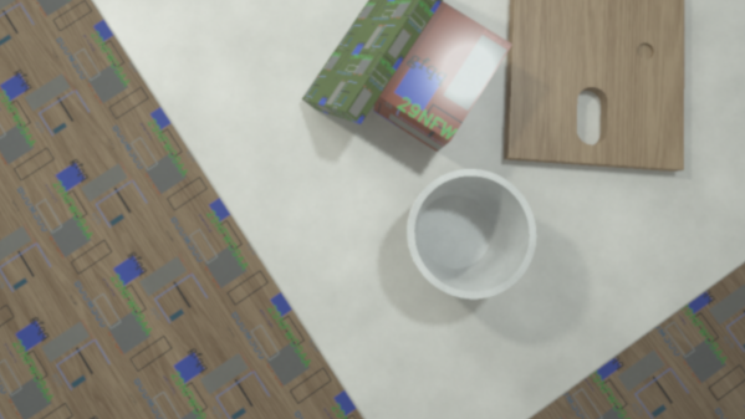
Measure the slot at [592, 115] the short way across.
1 inch
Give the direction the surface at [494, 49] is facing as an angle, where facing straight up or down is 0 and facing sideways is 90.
0°
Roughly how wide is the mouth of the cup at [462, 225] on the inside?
3 inches
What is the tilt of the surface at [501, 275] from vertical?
6°
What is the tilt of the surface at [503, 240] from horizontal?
77°
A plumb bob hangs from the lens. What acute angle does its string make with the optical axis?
3°
